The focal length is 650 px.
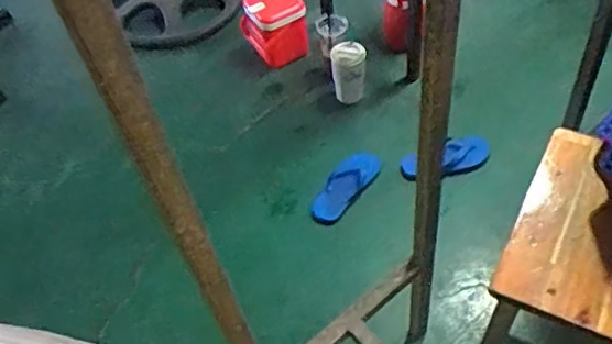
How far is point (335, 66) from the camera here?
5.786 feet

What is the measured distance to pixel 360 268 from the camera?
144.6 cm

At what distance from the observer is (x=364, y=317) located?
1.094 metres

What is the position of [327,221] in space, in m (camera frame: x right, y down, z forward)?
(0.054, 0.125, 1.625)

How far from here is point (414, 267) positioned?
45.04 inches

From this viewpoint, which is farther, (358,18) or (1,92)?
(1,92)

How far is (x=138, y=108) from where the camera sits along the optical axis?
519 millimetres

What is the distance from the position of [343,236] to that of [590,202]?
0.770m

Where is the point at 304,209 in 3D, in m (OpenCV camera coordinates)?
(-0.004, 0.096, 1.664)

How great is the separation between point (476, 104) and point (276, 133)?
583mm

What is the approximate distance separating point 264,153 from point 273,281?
465mm

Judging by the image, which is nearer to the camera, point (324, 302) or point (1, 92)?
point (324, 302)

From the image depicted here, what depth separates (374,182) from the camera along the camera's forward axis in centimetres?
164.8

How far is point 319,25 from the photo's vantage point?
182.8 cm

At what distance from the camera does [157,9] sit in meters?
2.132

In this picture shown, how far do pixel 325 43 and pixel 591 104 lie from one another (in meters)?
0.780

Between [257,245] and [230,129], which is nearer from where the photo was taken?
[257,245]

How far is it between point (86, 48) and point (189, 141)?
150.5 cm

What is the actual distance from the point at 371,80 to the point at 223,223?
57.6 centimetres

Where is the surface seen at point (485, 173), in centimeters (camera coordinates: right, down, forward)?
(47.3, 0.3, 167.7)

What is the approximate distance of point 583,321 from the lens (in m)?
0.764

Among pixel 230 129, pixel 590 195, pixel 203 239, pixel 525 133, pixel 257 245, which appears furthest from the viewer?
pixel 230 129

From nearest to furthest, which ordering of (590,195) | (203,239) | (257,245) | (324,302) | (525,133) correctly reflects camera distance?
(203,239), (590,195), (324,302), (257,245), (525,133)
